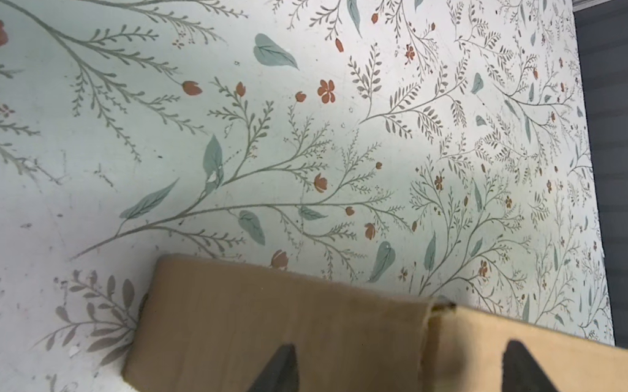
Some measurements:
### What is the distance between the camera and the spot at pixel (186, 61)?
Options: 230 millimetres | 409 millimetres
230 millimetres

### I'm trying to tell which is farther from the camera, the spot at pixel (188, 361) or the spot at pixel (461, 2).
Options: the spot at pixel (188, 361) | the spot at pixel (461, 2)
the spot at pixel (461, 2)

### depth of the spot at pixel (524, 16)
Options: 1081 millimetres | 507 millimetres
507 millimetres

### If I drew a straight line from the spot at pixel (461, 2) to the spot at pixel (571, 60), how long would it be?
Options: 360 millimetres | 99 millimetres | 189 millimetres
360 millimetres

### Looking at this photo, is the spot at pixel (212, 186) farther from the camera than the spot at pixel (533, 59)?
Options: Yes | No
No

